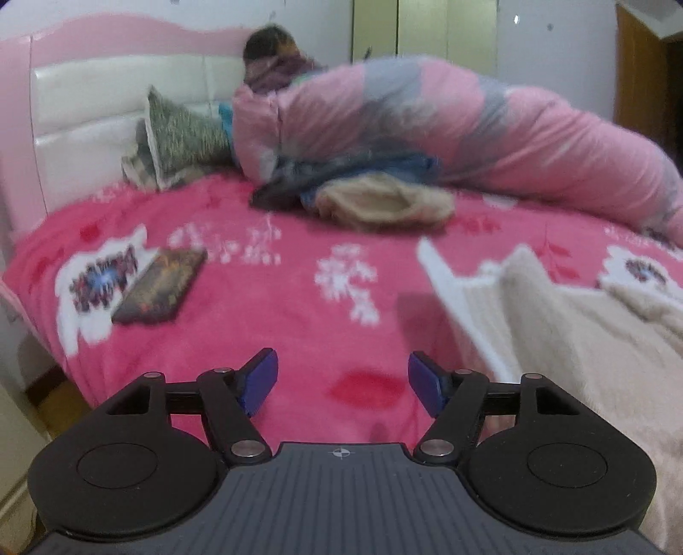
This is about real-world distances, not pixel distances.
From point (190, 258) to point (356, 52) it is 2.340 m.
The distance between the lens and point (450, 405) is 0.083 m.
The depth of point (383, 295) is 0.334 m.
Looking through the camera, point (190, 335) is about 0.250 m away.
In camera coordinates, point (356, 52) has a depth of 1.953 m.
Depth-wise, of point (389, 113) and point (200, 390), the nearer is point (200, 390).
Point (190, 258) appears at a camera distance of 0.365 m.
